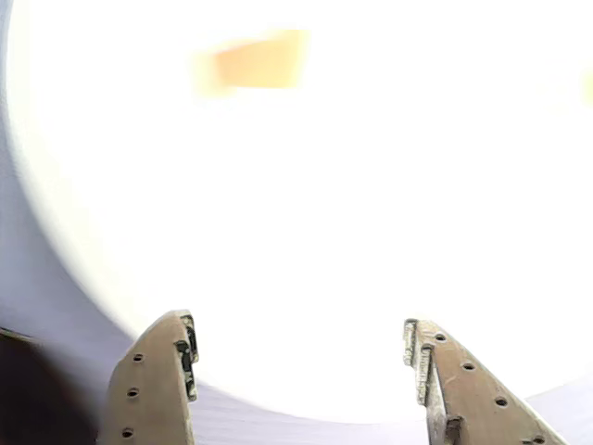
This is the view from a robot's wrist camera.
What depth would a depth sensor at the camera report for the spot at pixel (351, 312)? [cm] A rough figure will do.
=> Roughly 21 centimeters.
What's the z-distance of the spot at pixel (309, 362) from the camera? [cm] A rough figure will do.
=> Roughly 22 centimeters.
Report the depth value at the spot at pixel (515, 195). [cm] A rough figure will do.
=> Roughly 20 centimeters.
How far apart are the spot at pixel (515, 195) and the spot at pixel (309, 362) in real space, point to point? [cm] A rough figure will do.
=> Roughly 11 centimeters.
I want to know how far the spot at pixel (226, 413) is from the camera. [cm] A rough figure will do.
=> Roughly 22 centimeters.
